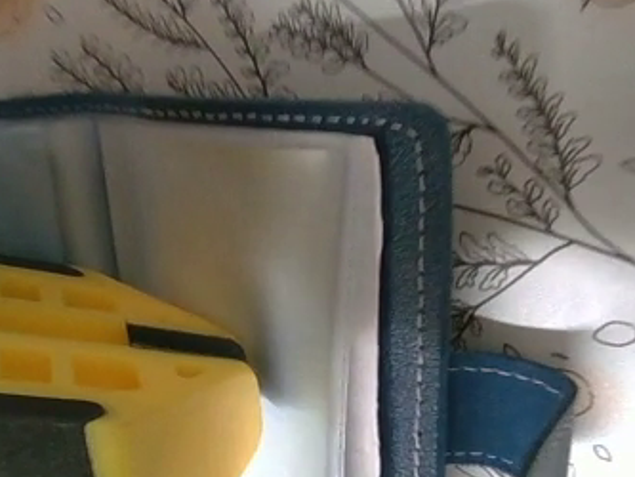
**Taking depth into account, what's the distance between the surface at 519,434 and the surface at 92,353?**
It's about 7.2cm.

**How far does the surface at 574,205 lie from the point of view of this shot?**
It's 11.7cm away.

**What distance is the surface at 519,434 from the camera at?**
Close to 12.9cm.

**How far off is the surface at 574,205 from the surface at 424,130?**
Estimated: 2.5cm.

**Based on this photo, what's the distance between the surface at 273,308 and the surface at 307,84?**
About 3.9cm.

